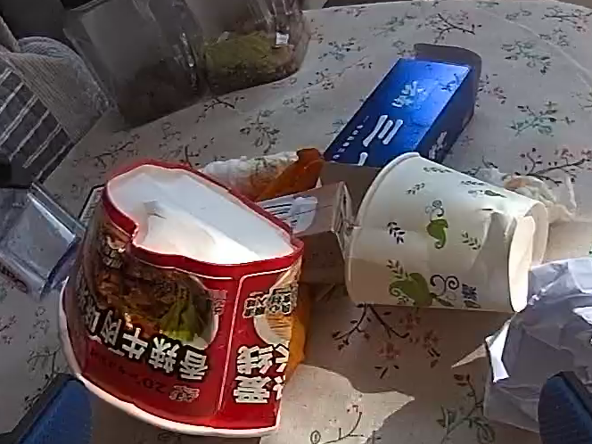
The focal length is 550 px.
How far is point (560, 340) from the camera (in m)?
0.161
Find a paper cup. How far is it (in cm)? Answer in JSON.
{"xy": [444, 243], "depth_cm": 23.5}
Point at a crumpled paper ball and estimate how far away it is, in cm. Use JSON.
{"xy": [587, 333], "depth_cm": 15.2}
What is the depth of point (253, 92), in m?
0.468
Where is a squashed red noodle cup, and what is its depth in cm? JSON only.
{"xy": [185, 306], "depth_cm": 20.9}
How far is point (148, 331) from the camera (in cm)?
21.2
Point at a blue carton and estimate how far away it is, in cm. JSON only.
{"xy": [413, 110], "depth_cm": 31.8}
